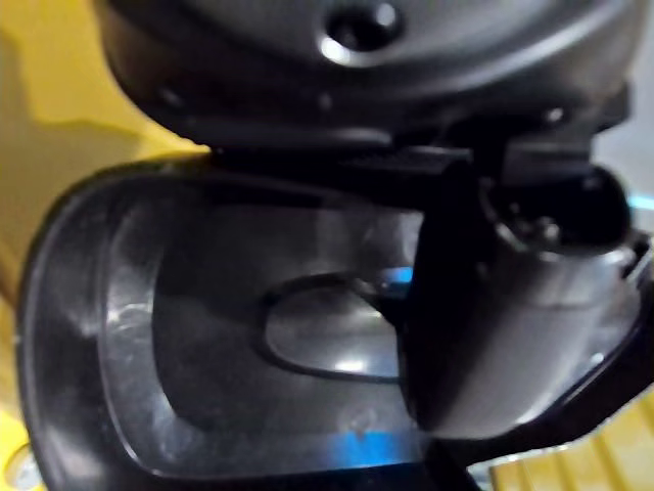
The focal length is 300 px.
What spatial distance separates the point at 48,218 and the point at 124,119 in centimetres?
6.6

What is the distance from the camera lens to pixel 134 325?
10.6 centimetres

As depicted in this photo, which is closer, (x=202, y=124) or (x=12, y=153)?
(x=202, y=124)

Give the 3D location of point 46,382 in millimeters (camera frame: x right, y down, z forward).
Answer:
(-79, 32, 81)

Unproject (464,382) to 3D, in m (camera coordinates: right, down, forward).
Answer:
(0.025, 0.024, 0.062)

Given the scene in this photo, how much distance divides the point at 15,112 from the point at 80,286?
0.076 meters

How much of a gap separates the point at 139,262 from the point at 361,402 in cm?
9.9

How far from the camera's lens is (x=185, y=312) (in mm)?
108

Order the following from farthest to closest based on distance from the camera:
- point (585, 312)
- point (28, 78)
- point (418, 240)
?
1. point (28, 78)
2. point (418, 240)
3. point (585, 312)

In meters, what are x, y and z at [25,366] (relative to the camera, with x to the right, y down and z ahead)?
(-0.080, 0.026, 0.076)

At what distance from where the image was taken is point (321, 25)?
40 mm

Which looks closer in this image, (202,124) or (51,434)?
(202,124)

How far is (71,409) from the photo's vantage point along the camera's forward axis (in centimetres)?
9.1

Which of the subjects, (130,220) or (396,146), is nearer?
(396,146)

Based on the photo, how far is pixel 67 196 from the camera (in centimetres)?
7.5

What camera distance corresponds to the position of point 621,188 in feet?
0.166

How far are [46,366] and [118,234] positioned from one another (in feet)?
0.129

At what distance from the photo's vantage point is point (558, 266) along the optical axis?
1.70 inches

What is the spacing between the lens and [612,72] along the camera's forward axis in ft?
0.138

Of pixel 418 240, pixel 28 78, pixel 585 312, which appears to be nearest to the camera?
pixel 585 312

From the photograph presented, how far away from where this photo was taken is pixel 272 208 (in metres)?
0.091

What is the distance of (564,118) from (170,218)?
9.8 centimetres
